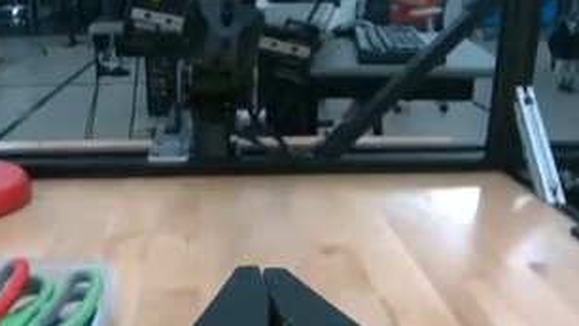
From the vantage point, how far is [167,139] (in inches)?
32.73

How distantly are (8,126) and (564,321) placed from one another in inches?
151.70

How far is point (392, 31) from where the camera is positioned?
1.439 metres

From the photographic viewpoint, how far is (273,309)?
3.46 inches

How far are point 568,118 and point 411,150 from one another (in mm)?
4051

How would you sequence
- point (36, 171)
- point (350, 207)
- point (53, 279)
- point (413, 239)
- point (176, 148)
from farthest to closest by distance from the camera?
point (176, 148) > point (36, 171) > point (350, 207) > point (413, 239) > point (53, 279)

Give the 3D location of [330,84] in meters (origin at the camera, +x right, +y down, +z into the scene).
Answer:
(0.068, -0.141, 1.134)

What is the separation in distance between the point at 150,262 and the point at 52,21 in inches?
206.91

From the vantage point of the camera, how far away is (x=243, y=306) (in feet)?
0.287

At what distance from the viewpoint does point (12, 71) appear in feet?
16.938

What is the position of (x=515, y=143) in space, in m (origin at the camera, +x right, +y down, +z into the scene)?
(0.269, -0.023, 0.783)

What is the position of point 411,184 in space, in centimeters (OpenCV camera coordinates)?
(13.9, 2.6, 74.4)

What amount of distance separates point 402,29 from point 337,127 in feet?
2.570

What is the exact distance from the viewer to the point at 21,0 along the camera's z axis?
5.148 metres

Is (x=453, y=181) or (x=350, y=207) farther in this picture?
(x=453, y=181)

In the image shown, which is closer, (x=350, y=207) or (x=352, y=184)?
(x=350, y=207)

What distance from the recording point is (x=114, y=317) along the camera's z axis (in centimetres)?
43.8

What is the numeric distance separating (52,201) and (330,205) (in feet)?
1.018

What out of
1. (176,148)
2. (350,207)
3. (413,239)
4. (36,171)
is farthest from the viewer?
(176,148)

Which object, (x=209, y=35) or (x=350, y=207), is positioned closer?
(x=209, y=35)

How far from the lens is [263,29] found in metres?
0.595

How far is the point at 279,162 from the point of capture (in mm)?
765

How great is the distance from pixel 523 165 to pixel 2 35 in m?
5.448
